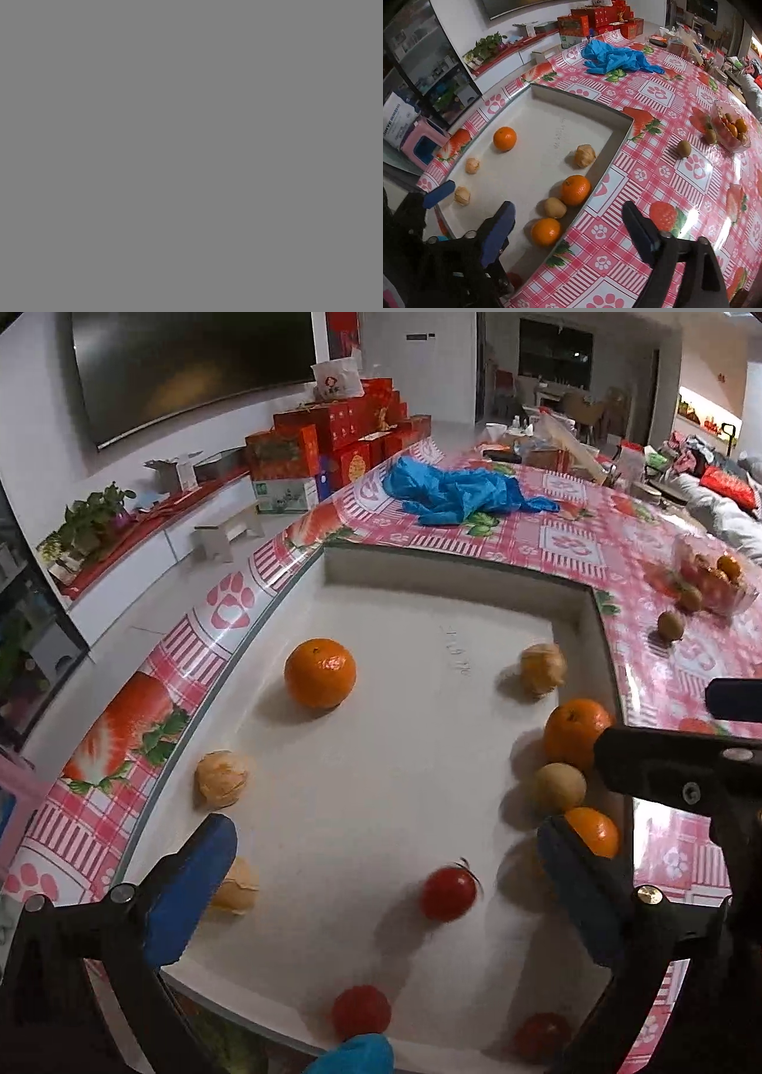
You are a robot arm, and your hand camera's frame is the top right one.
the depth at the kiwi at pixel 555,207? Roughly 161 mm.
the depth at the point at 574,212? Roughly 177 mm.
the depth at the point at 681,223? Roughly 150 mm.
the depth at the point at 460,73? Roughly 945 mm.
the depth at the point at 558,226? Roughly 149 mm.
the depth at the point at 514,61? Roughly 1283 mm.
